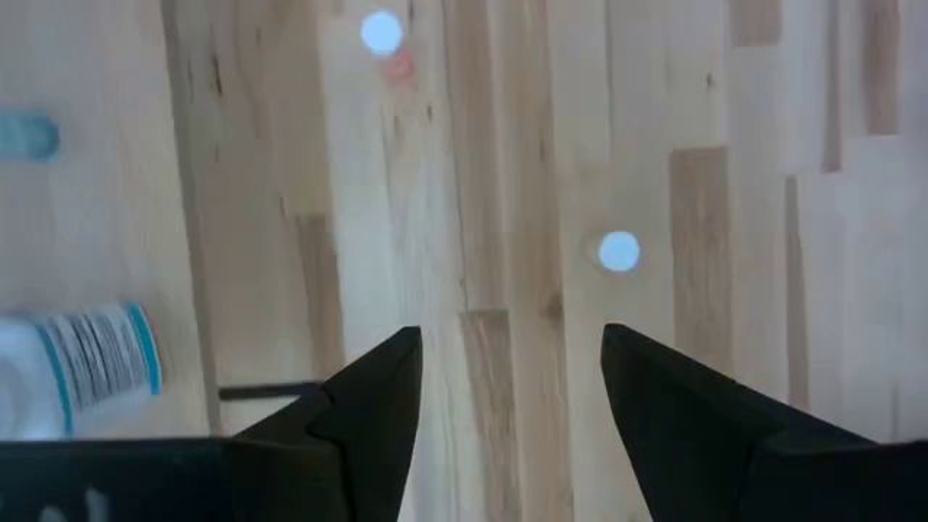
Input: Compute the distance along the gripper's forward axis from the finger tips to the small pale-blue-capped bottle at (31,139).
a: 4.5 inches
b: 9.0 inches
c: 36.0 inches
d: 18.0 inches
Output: a
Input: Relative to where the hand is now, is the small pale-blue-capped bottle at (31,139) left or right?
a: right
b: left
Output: b
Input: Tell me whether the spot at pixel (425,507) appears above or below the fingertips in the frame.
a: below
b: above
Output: a
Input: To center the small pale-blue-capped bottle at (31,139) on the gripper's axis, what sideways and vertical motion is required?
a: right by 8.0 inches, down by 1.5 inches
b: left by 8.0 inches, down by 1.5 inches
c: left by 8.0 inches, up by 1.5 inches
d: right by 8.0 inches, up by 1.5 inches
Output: c
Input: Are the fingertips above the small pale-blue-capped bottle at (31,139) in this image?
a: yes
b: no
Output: b
